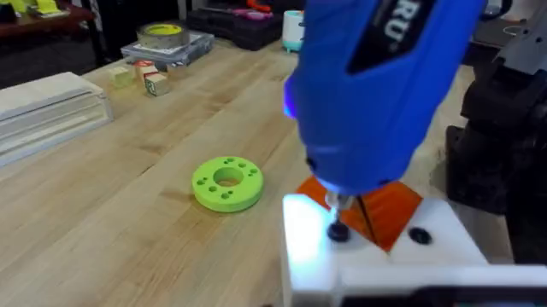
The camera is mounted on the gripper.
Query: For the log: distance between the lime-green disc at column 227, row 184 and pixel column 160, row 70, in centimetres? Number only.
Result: 38.8
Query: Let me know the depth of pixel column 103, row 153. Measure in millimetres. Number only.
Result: 443
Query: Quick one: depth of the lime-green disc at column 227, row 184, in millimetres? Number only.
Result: 405
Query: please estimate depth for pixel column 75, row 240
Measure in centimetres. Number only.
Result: 32.6
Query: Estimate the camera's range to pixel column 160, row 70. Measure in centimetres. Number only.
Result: 66.7
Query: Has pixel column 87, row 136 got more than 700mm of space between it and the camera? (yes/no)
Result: No.
